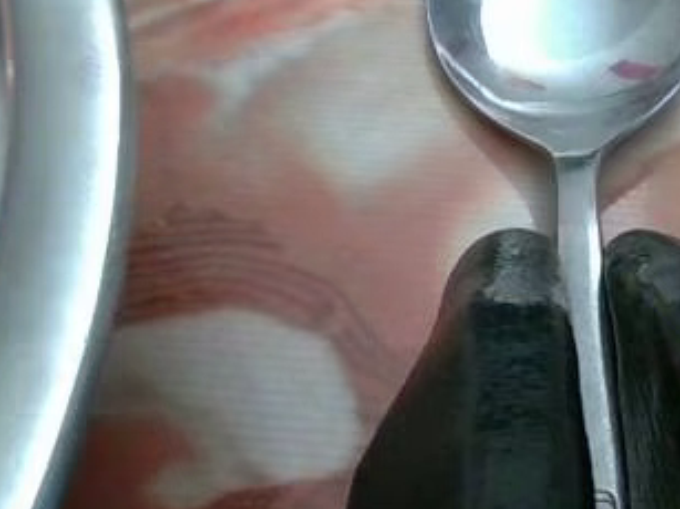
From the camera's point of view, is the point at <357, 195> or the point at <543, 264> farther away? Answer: The point at <357, 195>
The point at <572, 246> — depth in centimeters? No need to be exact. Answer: 11cm
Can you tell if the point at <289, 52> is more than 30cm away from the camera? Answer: No
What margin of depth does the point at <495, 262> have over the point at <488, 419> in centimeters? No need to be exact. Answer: 3cm
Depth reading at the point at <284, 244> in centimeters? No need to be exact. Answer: 11cm
